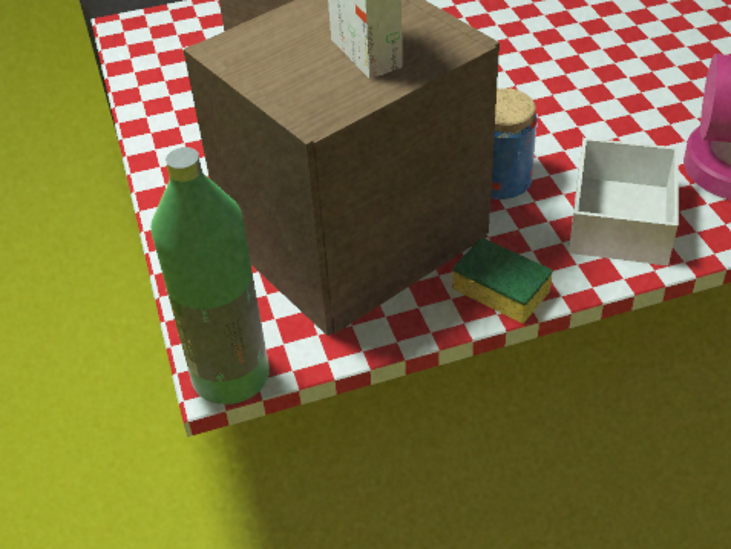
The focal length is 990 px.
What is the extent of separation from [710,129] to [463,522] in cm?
88.2

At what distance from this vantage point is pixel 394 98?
0.995 metres

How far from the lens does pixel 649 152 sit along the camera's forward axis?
1267 millimetres

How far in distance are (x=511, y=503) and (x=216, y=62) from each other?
3.558 feet

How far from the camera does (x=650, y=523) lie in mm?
1775

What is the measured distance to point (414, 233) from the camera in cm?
114.6

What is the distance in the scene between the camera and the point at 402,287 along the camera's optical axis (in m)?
1.192

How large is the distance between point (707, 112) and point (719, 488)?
0.850 metres

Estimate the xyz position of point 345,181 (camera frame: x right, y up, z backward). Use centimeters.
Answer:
(-2.0, 9.5, -101.3)

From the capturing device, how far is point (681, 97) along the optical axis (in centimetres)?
144.1

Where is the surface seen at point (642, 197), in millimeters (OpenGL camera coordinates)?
(363, 101, -1290)

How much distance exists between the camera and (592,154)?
4.231 feet

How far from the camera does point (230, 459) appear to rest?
1.912 m

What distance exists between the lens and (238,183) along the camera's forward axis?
3.736 feet

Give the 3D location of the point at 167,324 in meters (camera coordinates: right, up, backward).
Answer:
(-0.234, -0.059, -1.176)
